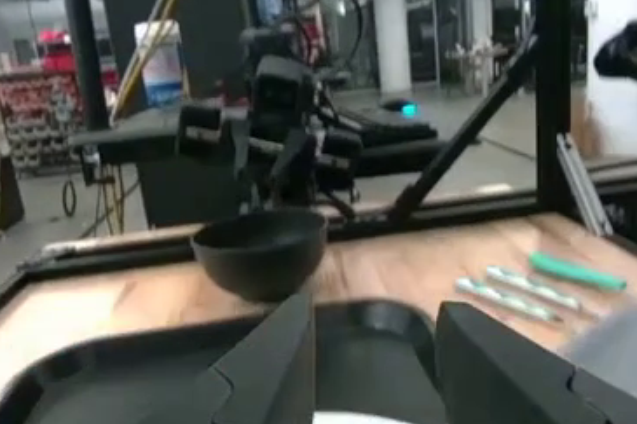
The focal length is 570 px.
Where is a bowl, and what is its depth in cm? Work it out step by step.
Location: (259, 250)
Endpoints: (196, 255), (321, 255)
Size in pixels = 321 - 196 = 125 px
True size ~ 12.9 cm
Distance = focal length * true size / size in pixels = 570 * 12.9 / 125 = 58.8 cm
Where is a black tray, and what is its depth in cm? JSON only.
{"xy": [84, 393], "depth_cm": 48.2}
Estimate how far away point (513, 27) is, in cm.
484.3
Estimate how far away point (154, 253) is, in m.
0.767
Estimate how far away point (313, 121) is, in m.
0.600
